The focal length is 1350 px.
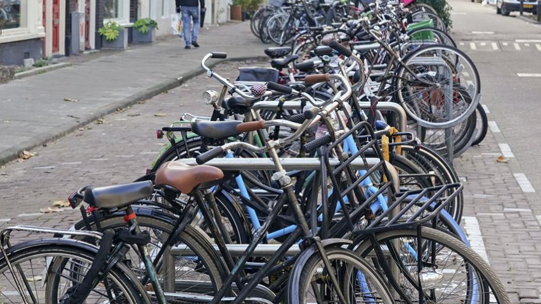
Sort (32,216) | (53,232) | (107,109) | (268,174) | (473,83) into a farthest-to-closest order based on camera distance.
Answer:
1. (107,109)
2. (473,83)
3. (32,216)
4. (268,174)
5. (53,232)

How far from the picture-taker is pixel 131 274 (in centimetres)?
506

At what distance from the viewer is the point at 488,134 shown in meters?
15.1

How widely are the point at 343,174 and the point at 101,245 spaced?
147 centimetres

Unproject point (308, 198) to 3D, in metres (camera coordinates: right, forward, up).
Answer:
(0.16, 5.69, -0.20)

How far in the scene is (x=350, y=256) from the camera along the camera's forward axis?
525 centimetres

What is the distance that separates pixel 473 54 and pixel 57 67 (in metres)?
9.67

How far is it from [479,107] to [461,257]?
22.6 feet

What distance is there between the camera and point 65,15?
28.0 m

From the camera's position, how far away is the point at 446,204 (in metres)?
5.62

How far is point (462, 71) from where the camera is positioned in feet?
39.3

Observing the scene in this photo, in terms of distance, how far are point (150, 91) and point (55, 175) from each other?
8258 millimetres

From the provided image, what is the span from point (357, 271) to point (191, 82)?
1803 cm

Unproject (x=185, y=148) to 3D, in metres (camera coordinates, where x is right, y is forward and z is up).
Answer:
(-0.42, 6.57, 0.02)

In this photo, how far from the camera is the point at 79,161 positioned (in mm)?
13005

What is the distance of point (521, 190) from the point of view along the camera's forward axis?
1120cm

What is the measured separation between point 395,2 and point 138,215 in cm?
1229

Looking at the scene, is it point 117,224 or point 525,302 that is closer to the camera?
point 117,224

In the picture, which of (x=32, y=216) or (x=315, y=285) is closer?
(x=315, y=285)

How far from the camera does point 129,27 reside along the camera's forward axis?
108 feet

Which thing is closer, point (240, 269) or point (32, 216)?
point (240, 269)

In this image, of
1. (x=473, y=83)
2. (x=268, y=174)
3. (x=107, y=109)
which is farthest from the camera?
(x=107, y=109)

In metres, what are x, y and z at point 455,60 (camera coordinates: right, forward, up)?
(1.61, 11.91, 0.80)
